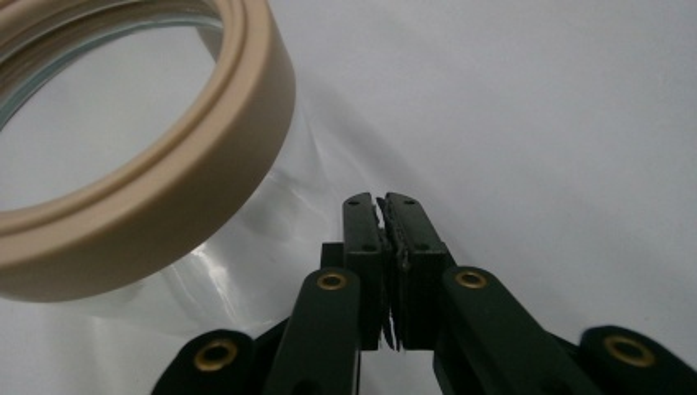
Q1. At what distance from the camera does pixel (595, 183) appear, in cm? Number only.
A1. 14.0

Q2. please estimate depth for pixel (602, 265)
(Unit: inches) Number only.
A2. 4.9

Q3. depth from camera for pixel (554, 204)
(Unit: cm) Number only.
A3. 13.8

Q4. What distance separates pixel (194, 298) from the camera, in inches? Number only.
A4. 4.7

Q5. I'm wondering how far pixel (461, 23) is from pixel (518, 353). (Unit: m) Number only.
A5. 0.186

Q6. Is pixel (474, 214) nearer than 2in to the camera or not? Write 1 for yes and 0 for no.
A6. 0

